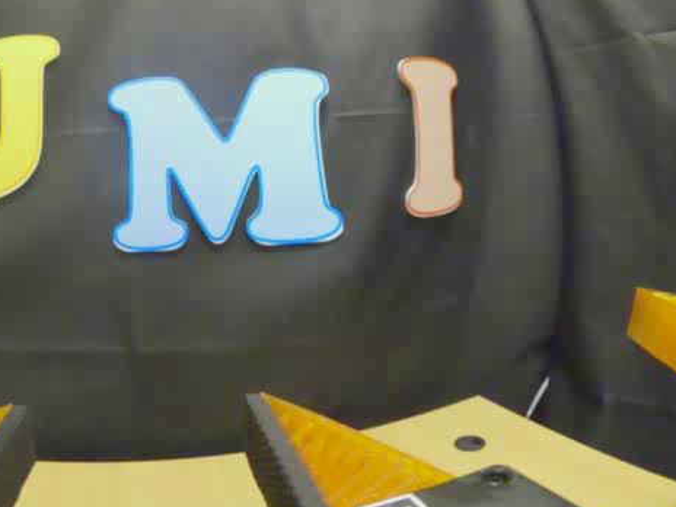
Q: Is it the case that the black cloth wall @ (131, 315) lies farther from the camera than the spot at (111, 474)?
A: Yes
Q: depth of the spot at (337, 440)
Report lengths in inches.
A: 4.8 inches
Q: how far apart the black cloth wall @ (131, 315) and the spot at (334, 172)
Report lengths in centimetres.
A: 39.6 centimetres
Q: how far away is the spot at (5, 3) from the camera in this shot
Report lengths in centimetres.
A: 48.2 centimetres
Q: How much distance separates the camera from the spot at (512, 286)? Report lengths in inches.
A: 32.4 inches
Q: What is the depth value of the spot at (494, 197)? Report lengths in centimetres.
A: 83.9 centimetres
